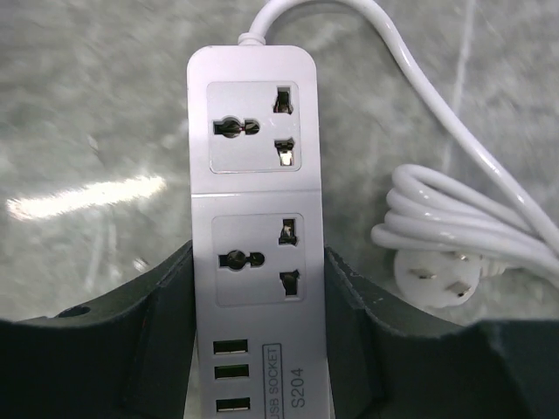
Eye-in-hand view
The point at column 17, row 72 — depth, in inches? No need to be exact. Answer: 6 inches
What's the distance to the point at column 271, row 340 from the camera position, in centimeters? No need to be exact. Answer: 13 centimeters
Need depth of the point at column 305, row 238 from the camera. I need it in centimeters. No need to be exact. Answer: 13 centimeters
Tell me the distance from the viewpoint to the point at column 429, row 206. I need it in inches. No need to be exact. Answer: 5 inches
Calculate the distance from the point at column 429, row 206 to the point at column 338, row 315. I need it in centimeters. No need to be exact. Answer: 6 centimeters
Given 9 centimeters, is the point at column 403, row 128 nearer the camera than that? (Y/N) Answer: N
